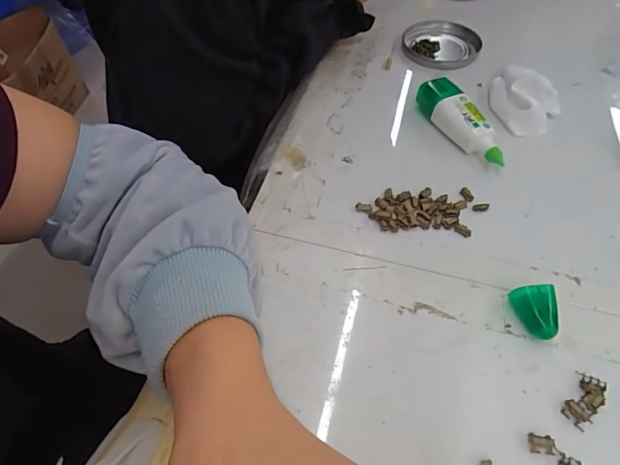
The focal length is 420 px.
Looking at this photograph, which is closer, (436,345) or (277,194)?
(436,345)

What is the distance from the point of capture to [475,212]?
31.3cm

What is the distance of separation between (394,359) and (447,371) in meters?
0.03

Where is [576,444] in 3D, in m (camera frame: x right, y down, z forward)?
(0.137, 0.109, 0.220)

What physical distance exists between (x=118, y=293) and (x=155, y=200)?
0.07m

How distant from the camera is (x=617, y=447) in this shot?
0.22 metres

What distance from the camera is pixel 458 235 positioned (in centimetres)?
30.0

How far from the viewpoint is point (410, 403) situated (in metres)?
0.23

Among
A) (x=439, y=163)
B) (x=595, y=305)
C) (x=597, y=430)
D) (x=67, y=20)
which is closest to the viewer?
(x=597, y=430)

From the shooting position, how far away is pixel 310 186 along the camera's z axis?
329mm

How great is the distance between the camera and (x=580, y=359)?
0.25 meters

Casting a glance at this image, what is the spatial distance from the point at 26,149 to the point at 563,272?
33.7cm

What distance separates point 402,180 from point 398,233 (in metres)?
0.05

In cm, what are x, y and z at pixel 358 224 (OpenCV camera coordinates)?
(3.5, -0.6, 30.1)

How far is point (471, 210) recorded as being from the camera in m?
0.31

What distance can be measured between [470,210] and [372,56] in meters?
0.21

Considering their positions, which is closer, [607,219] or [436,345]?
[436,345]

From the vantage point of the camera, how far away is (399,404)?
23.1 cm

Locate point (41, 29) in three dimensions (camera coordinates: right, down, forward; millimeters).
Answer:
(-929, -700, 1403)

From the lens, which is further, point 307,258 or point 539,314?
point 307,258

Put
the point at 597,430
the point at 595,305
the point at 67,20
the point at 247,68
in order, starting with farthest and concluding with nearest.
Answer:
the point at 67,20
the point at 247,68
the point at 595,305
the point at 597,430

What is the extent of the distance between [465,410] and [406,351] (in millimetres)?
43

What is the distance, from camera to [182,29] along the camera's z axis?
336mm
